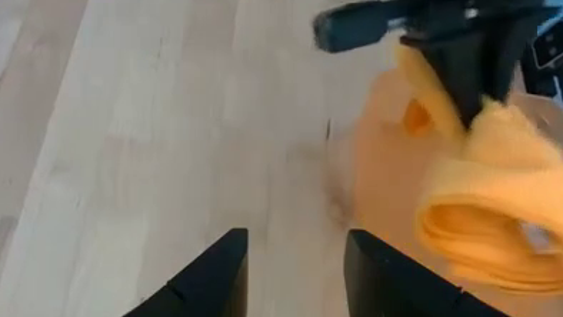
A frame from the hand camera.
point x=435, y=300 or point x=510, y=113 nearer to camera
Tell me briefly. Point x=435, y=300, by the look of it.
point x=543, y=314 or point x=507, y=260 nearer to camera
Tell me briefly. Point x=507, y=260, by the look of it.
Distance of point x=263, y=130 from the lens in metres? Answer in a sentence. It's 0.417 m away.
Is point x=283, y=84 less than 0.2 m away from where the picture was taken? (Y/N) N
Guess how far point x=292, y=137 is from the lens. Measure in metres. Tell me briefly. About 0.422 m from the camera.
